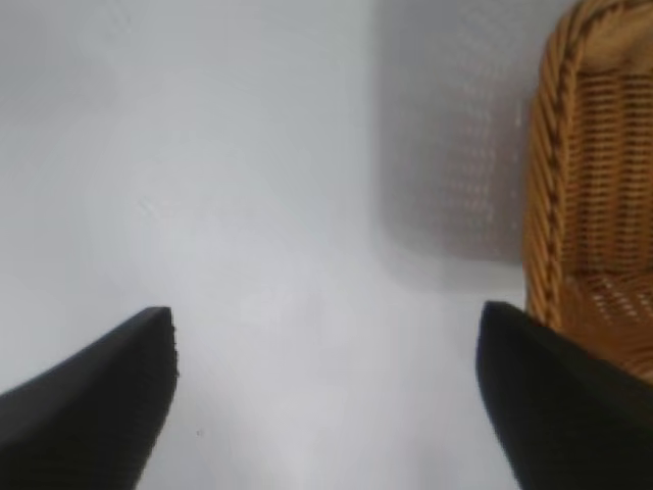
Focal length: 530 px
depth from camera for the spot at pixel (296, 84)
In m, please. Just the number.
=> 0.303
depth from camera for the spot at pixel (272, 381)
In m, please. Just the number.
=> 0.347
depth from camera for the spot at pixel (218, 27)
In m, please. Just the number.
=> 0.294
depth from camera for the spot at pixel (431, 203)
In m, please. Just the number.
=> 0.323
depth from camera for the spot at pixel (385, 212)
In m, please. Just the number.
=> 0.323
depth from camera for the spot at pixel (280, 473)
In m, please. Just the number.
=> 0.363
